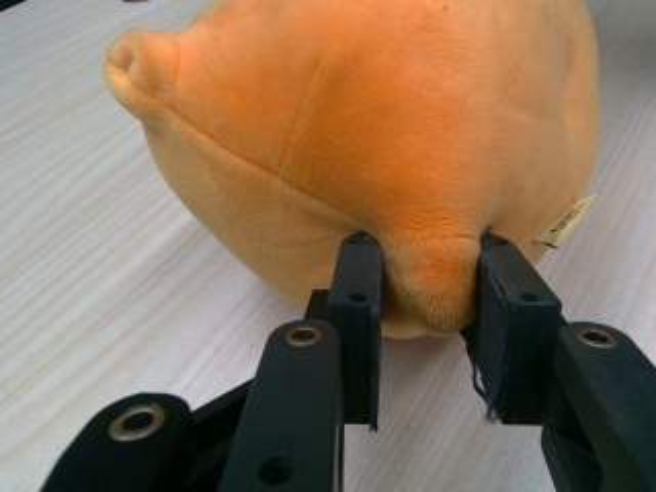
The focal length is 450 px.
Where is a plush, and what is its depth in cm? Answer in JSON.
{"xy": [386, 117], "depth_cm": 11.0}
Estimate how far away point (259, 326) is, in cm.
16.6
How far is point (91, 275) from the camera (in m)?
0.19
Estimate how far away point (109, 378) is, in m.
0.16
